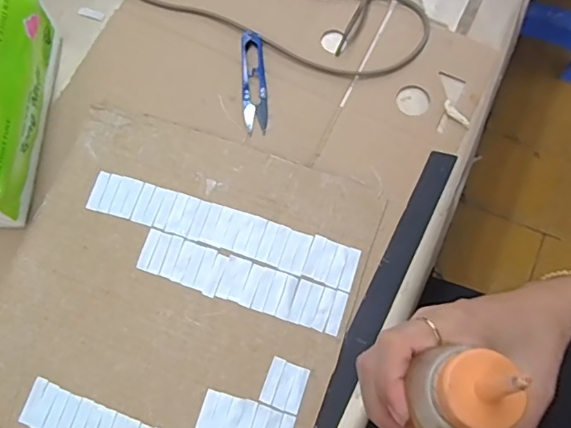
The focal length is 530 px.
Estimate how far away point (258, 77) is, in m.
0.486
